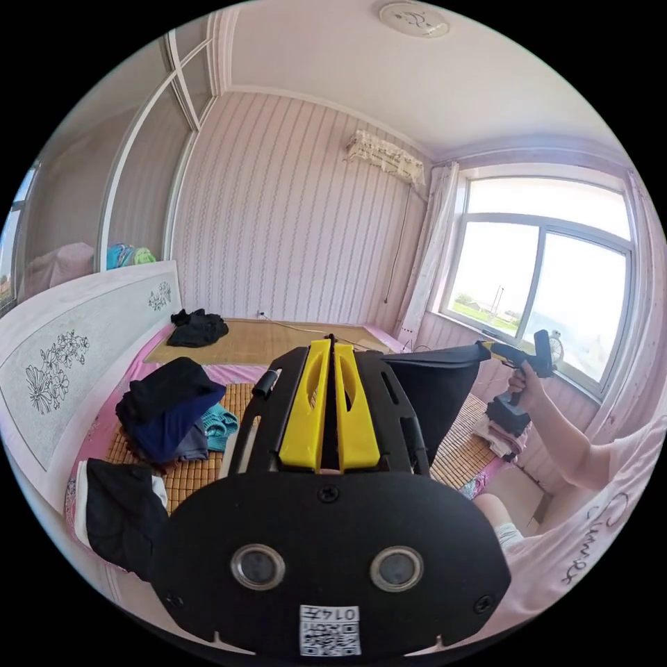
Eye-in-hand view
Give me the depth of the point at (276, 240). [m] Reply in plain English.
=> Around 1.81 metres.
For the point at (255, 313) and the point at (388, 422), whose distance to the camera is larger? Reply in plain English.
=> The farther one is the point at (255, 313).
Depth to the point at (280, 259), please. [m] Reply in plain English.
=> It's roughly 1.89 metres from the lens.
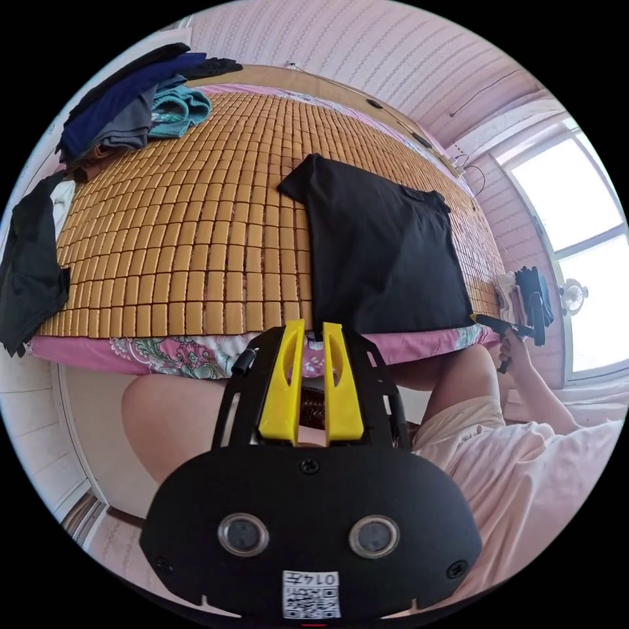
Give me the depth of the point at (252, 411). [m] Reply in plain English.
=> Around 0.06 metres.
For the point at (428, 451) and the point at (230, 338), whose distance to the camera is larger? Reply in plain English.
=> The farther one is the point at (428, 451).
Depth to the point at (184, 289), please. [m] Reply in plain English.
=> It's roughly 0.18 metres from the lens.
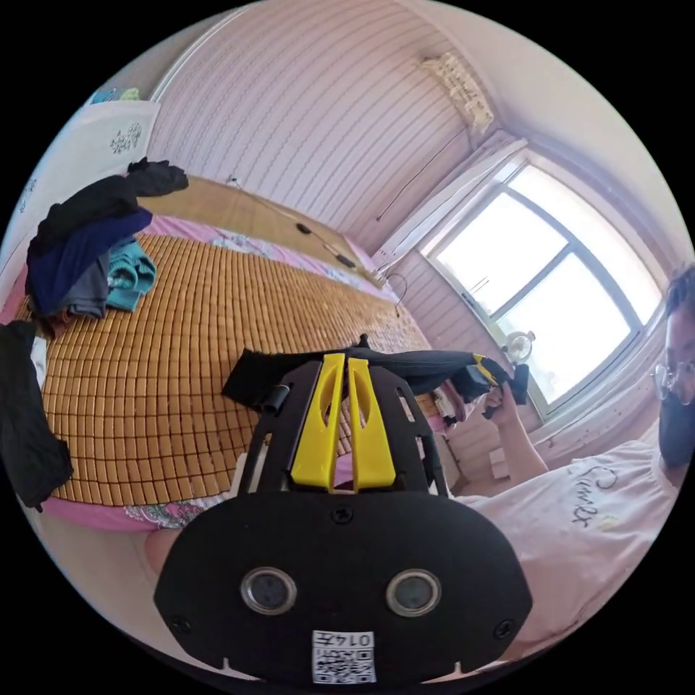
Give me the depth of the point at (487, 331). [m] Reply in plain English.
=> Around 1.53 metres.
For the point at (308, 190) and the point at (496, 480), whose distance to the camera is larger? Reply in plain English.
=> The farther one is the point at (308, 190).
Depth to the point at (373, 234), please. [m] Reply in plain English.
=> It's roughly 1.93 metres from the lens.
